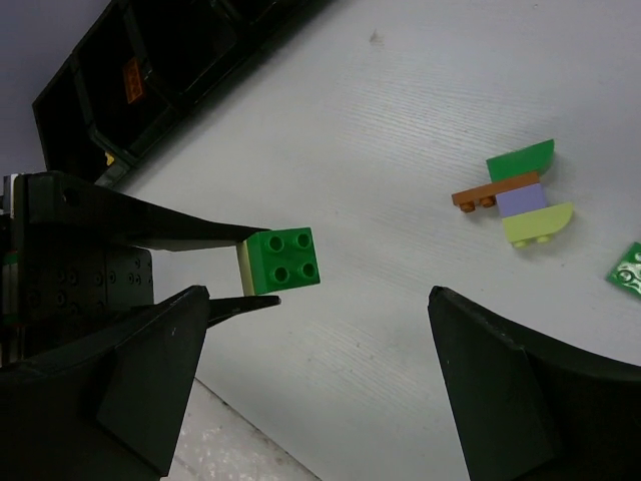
If the green square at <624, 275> were reflected across the gripper in the camera view, which side of the gripper would it end up on, left or right? Format: JSON

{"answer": "left"}

If a scanner moves across this frame left to right, which of the green square or the lime-and-green brick at <276, 260> gets scanned earlier? Format: JSON

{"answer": "the lime-and-green brick"}

